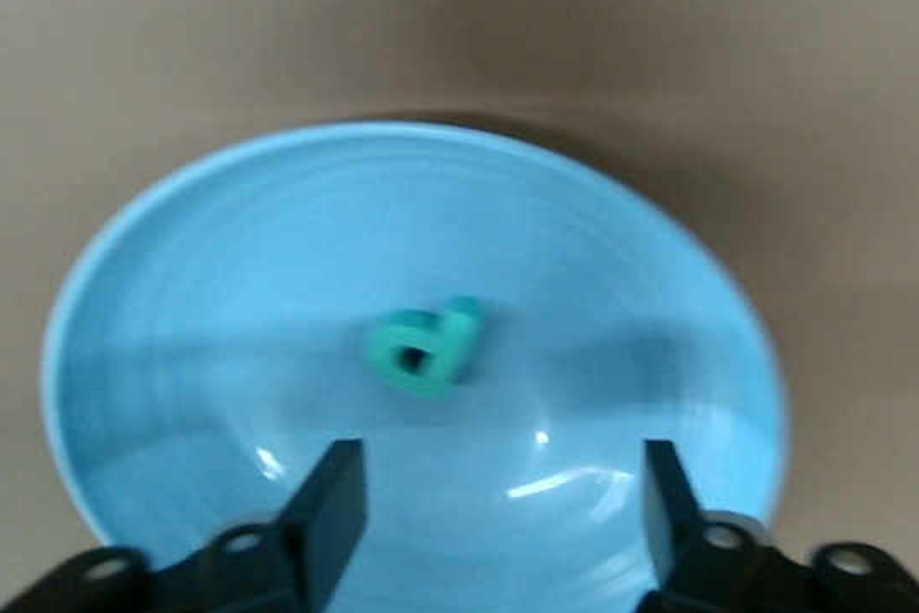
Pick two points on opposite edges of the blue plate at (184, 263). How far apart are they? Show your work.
True size ~ 18.5 cm
Edge pixels: (43, 371), (780, 371)
Size in pixels = 780 - 43 = 737 px
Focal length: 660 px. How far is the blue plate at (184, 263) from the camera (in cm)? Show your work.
Depth = focal length * true size / size in pixels = 660 * 18.5 / 737 = 16.6 cm
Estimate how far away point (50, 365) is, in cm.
16.4
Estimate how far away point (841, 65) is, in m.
0.160
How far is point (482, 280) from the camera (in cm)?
17.6
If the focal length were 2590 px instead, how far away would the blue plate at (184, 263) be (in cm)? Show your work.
Depth = focal length * true size / size in pixels = 2590 * 18.5 / 737 = 65.0 cm
